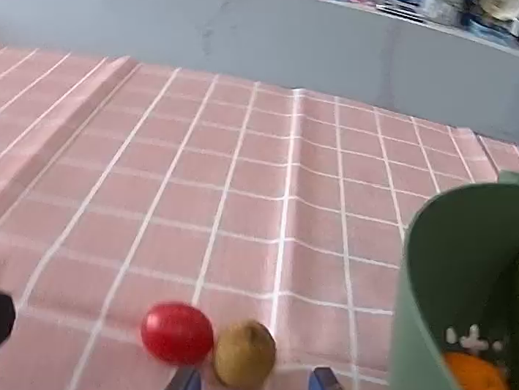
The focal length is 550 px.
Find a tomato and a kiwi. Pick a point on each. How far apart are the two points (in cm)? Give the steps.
Tomato: pixel (178, 333), depth ≈ 21.4 cm
Kiwi: pixel (244, 353), depth ≈ 20.7 cm
Offset in the image plane ≈ 2.7 cm
Depth offset = 21.4 − 20.7 = 0.7 cm
Straight-line distance = √(offset in the image plane² + depth offset²) = √(2.7² + 0.7²) = 2.8 cm
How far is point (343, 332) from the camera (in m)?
0.251
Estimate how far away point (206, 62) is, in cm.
161.1
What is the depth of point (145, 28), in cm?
155.7
